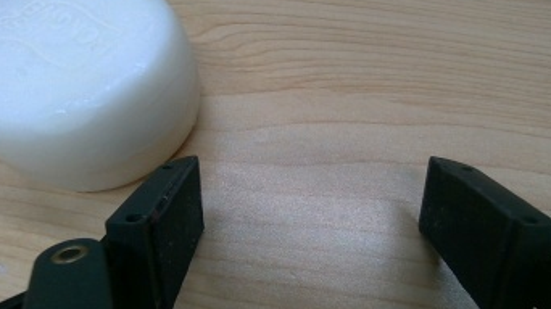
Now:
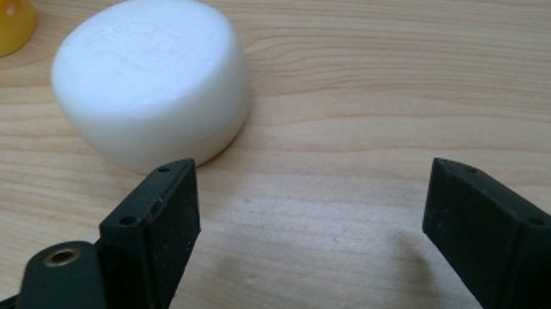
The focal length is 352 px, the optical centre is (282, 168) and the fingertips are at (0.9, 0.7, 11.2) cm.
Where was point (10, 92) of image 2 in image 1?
out of view
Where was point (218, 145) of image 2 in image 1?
[158, 158]
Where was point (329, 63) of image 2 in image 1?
[294, 58]
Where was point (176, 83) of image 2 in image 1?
[99, 87]
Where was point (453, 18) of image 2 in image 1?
[433, 10]
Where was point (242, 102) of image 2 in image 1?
[189, 104]
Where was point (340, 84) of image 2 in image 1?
[306, 83]
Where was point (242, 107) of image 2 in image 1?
[189, 110]
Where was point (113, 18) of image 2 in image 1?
out of view
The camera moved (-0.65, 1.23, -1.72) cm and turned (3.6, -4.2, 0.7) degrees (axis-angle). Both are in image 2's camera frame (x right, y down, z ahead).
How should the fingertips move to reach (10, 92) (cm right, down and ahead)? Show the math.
In image 1: out of view, so can't triangulate
Estimated depth ~ 16.2 cm
Right of the camera ~ -12.7 cm
Down from the camera ~ -3.6 cm
From the fingertips = (right, down, depth) - fingertips = (-12.7, -3.6, 16.2) - (0.9, 0.7, 11.2) = (-13.6, -4.3, 5.0) cm
Would closing now pinch that exact spot? no
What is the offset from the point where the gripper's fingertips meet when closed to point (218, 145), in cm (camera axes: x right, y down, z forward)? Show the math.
In image 1: (158, 158)
Lens distortion: small
Corrected for the turn = (158, 158) rotated by (-3.6, 4.2, -0.7) degrees = (186, 181)
Disparity in y = 181 - 145 = 36 px
Pixels from centre = 181 - 168 = 13 px
Depth = (focal length * move down - pixels from centre * move ahead) / disparity = (352 * 1.23 - 13 * (-1.72)) / 36 = (432.96 - (-22.36)) / 36 = 455.32 / 36 = 12.6 cm
Right of the camera = (x - centre x) * depth / focal length = (218 - 282) * 12.6 / 352 = -2.3 cm
Down from the camera = (y - centre y) * depth / focal length = (145 - 168) * 12.6 / 352 = -0.8 cm
From the fingertips = (right, down, depth) - fingertips = (-2.3, -0.8, 12.6) - (0.9, 0.7, 11.2) = (-3.2, -1.5, 1.4) cm
Would closing now pinch that exact spot? no
